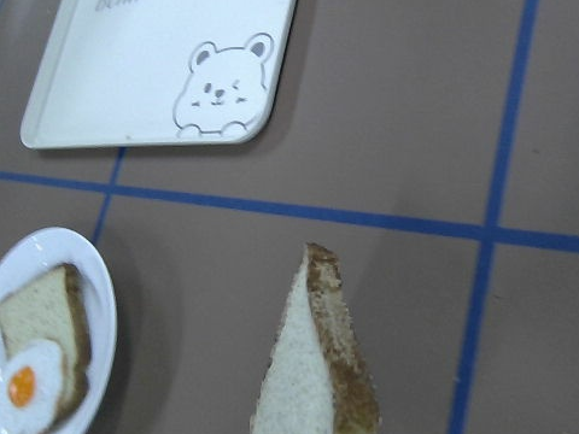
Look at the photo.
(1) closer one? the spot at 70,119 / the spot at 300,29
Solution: the spot at 300,29
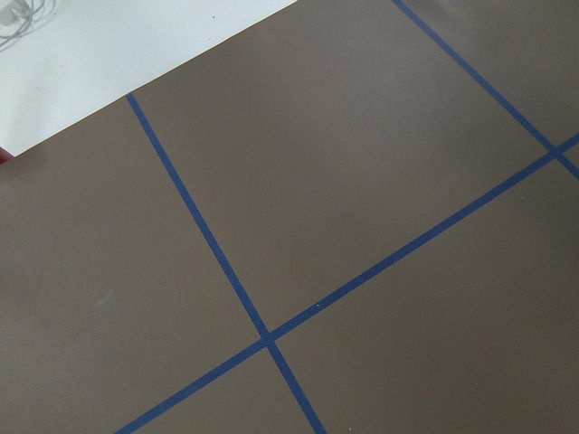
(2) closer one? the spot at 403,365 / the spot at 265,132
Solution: the spot at 403,365
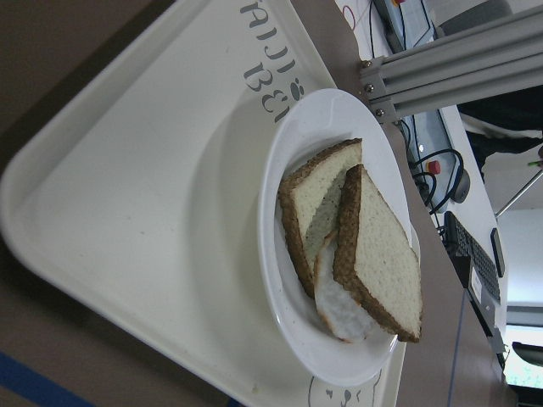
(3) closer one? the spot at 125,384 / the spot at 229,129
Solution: the spot at 125,384
